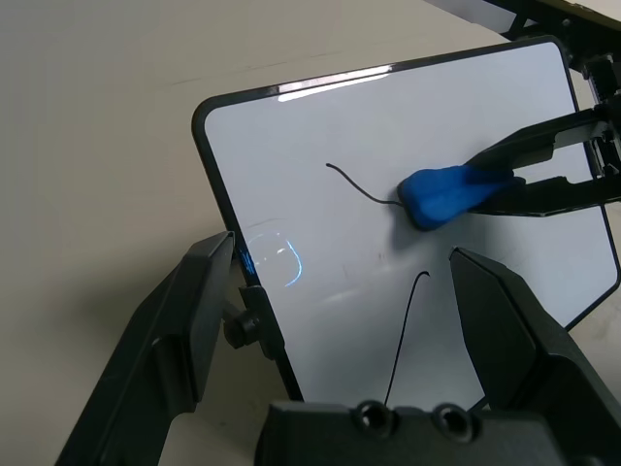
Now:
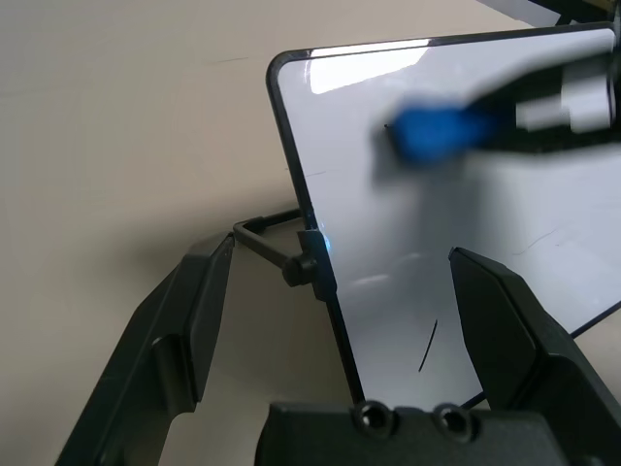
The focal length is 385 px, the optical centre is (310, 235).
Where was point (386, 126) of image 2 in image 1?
[328, 165]
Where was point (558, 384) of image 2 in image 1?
on the gripper
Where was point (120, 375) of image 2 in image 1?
on the gripper
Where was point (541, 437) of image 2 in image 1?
on the gripper
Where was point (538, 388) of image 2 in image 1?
on the gripper
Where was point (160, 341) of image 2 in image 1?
on the gripper
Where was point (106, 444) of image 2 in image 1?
on the gripper
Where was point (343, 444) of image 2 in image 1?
on the gripper
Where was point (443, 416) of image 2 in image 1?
on the gripper
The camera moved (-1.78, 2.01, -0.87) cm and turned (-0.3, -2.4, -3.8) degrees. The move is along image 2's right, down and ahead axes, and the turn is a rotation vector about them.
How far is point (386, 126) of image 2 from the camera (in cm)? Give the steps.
Same point in image 1: (328, 165)
Lens distortion: small
Corrected for the turn = (328, 165) rotated by (0.3, 2.4, 3.8) degrees = (349, 165)
Parallax in y = 165 - 126 = 39 px
Pixels from centre = 165 - 235 = -70 px
Depth = (focal length * move down - pixels from centre * move ahead) / parallax = (385 * 2.01 - (-70) * (-0.87)) / 39 = (773.85 - 60.9) / 39 = 712.95 / 39 = 18.3 cm
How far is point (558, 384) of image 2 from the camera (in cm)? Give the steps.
Same point in image 1: it moves with the camera, so can't triangulate
Depth ~ 7.9 cm
